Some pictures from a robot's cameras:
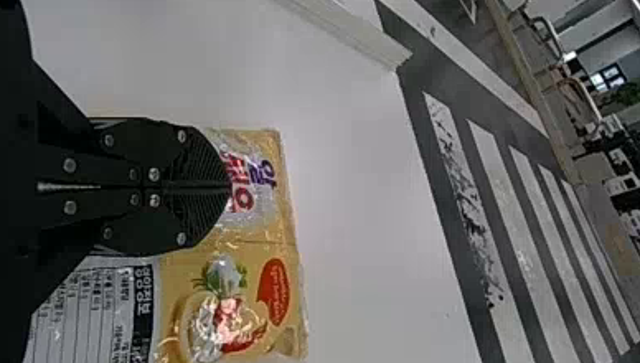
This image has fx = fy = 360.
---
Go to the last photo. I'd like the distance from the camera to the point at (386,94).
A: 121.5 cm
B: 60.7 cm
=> B: 60.7 cm
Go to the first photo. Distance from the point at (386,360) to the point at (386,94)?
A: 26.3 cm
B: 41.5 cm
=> B: 41.5 cm
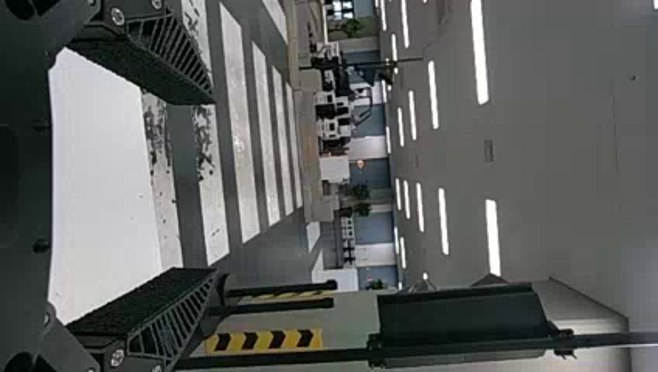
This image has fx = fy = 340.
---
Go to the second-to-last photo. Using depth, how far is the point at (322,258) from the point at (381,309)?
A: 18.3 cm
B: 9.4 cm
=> B: 9.4 cm
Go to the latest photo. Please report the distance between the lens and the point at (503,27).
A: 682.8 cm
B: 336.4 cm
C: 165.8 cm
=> B: 336.4 cm
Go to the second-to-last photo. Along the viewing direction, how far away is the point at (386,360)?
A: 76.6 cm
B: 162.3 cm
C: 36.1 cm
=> C: 36.1 cm
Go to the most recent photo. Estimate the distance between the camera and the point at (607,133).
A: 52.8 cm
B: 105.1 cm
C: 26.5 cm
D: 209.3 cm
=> D: 209.3 cm
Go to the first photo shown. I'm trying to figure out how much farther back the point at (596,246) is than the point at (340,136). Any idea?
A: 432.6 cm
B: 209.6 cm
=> A: 432.6 cm
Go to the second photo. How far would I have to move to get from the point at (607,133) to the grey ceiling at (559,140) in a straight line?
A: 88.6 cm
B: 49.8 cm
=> B: 49.8 cm
